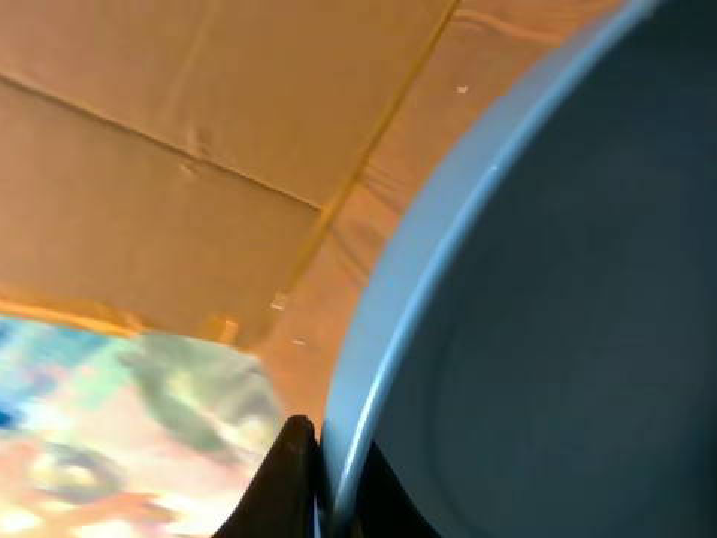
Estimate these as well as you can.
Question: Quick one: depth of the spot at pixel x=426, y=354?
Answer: 11.0 centimeters

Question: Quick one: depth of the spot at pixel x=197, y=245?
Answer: 54.2 centimeters

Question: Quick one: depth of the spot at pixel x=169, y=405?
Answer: 64.4 centimeters

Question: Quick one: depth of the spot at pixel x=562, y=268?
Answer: 12.1 centimeters

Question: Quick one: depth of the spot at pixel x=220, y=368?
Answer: 65.3 centimeters

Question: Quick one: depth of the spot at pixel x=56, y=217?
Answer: 45.6 centimeters

